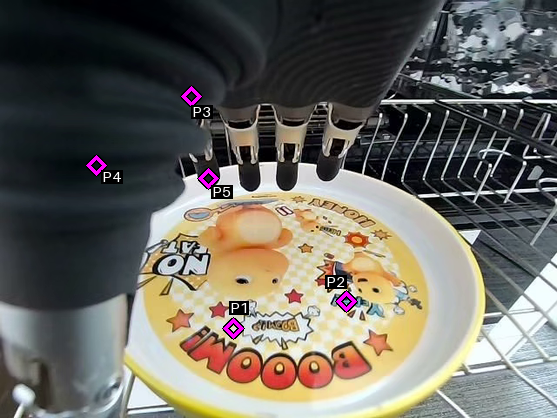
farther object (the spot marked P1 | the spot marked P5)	the spot marked P5
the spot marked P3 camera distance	54mm
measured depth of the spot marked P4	48mm
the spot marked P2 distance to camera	128mm
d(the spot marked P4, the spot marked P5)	137mm
